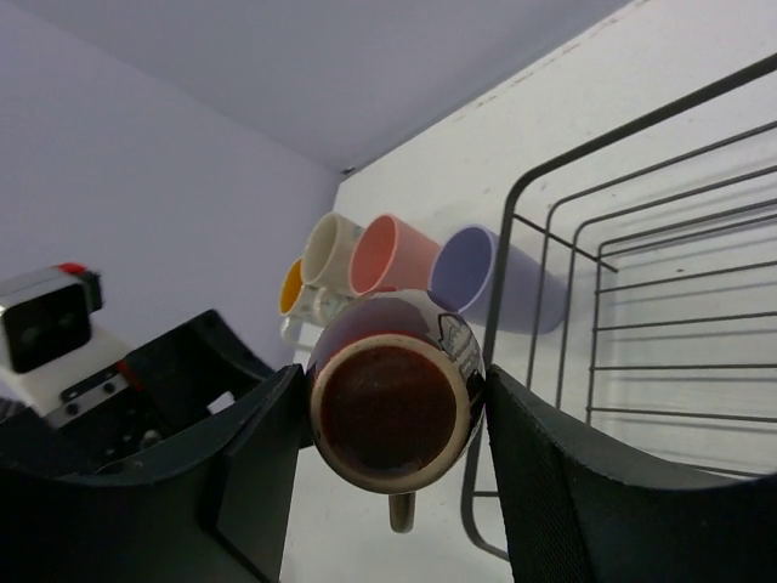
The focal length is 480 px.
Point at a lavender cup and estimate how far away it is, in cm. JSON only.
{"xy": [465, 264], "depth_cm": 42.5}
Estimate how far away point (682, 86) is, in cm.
38.7
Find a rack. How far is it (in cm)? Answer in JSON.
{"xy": [657, 328], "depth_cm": 34.2}
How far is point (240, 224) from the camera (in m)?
0.904
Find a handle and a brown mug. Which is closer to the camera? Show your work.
Handle: at (287, 330), depth ≈ 67.6 cm
Brown mug: at (395, 367), depth ≈ 12.0 cm
Depths: 12.0 < 67.6
Answer: brown mug
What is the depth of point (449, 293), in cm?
41.9
